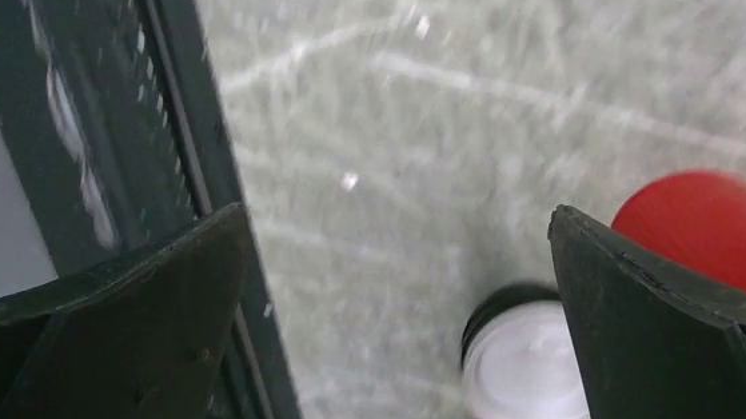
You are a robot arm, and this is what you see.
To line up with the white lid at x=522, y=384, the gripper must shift right.
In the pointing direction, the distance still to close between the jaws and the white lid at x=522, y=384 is fifteen millimetres.
